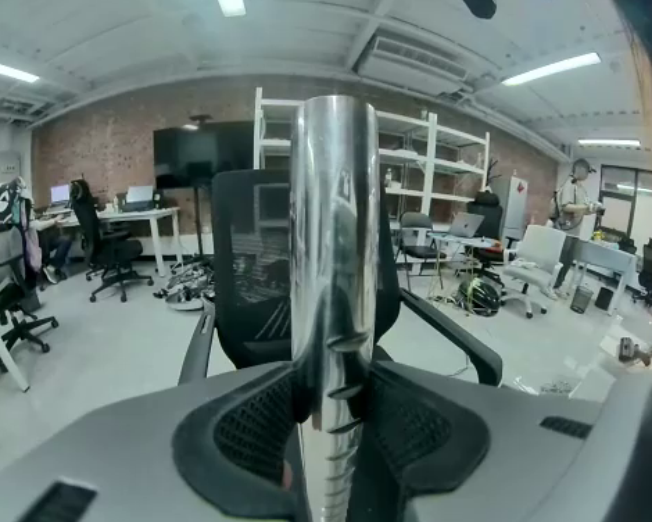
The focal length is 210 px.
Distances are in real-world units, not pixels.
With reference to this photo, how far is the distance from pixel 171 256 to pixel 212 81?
2534mm

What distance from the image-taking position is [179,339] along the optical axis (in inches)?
49.98

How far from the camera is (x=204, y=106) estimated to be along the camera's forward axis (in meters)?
2.217

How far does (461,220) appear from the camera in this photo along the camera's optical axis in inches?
57.06

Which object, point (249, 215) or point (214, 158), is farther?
point (214, 158)

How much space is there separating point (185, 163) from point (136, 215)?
813 millimetres

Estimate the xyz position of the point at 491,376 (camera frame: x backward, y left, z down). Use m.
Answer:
(-0.320, -0.326, 0.230)

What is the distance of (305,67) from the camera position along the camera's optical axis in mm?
2210

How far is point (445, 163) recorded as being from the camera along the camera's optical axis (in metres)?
2.332

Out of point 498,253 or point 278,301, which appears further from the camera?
point 498,253

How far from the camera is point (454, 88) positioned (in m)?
2.201

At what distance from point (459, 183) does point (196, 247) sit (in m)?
4.278

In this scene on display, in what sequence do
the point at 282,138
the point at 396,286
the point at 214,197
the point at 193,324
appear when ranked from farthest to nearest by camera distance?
the point at 282,138, the point at 193,324, the point at 396,286, the point at 214,197

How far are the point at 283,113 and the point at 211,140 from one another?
35.04 inches

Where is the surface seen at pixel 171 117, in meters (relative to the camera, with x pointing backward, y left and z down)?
(-2.154, 2.104, -1.953)

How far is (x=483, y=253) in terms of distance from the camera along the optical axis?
2.241 meters

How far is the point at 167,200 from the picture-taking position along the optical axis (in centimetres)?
244.3
